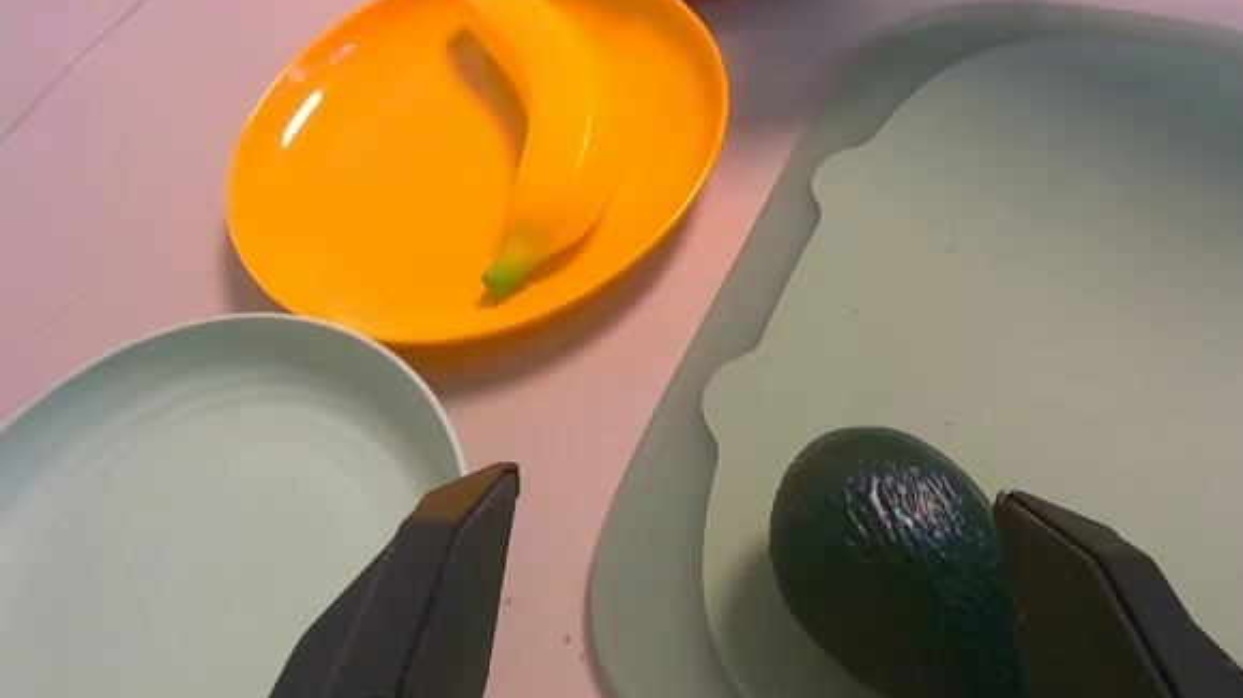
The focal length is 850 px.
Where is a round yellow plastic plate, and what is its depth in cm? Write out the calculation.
Location: (378, 149)
Edge pixels: (247, 266), (710, 34)
Size in the image = sqrt((710 - 247)^2 + (266 - 34)^2) = 518 px
Physical size ≈ 20.9 cm
Depth = focal length * physical size / size in the image = 850 * 20.9 / 518 = 34.3 cm
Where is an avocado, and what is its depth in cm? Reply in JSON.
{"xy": [952, 643], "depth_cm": 19.8}
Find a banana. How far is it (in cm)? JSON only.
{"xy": [561, 190], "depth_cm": 32.9}
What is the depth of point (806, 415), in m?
0.301
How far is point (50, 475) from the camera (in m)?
0.322
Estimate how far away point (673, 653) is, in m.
0.274
